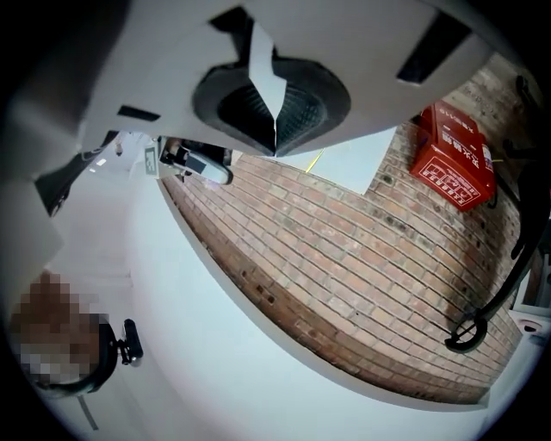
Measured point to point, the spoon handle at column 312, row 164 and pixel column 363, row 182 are 0.231m apart.
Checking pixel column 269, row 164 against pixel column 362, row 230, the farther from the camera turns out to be pixel column 269, row 164.
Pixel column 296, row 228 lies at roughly 0.608m from the camera.
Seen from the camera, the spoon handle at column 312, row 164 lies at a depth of 0.548m.
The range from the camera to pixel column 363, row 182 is 0.432m.
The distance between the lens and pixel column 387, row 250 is 0.433m.
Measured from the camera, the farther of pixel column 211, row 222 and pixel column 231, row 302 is pixel column 211, row 222.
